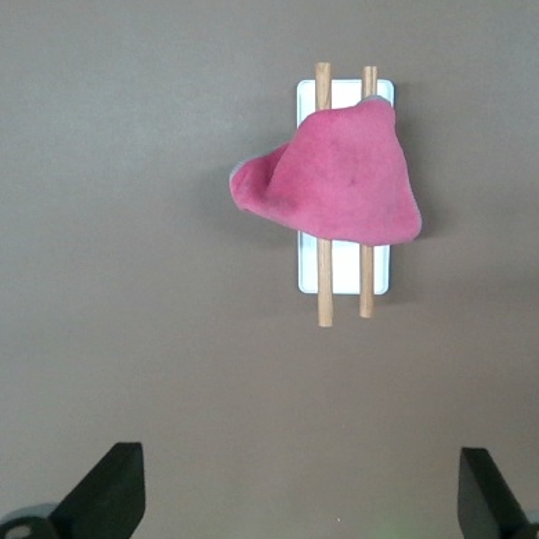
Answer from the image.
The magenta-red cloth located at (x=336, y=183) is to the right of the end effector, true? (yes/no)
yes
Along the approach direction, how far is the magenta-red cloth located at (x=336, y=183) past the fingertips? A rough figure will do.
0.33 meters
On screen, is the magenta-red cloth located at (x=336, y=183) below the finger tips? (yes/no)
no
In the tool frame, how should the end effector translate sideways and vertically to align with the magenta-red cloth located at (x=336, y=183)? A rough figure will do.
0.01 meters right; 0.12 meters up
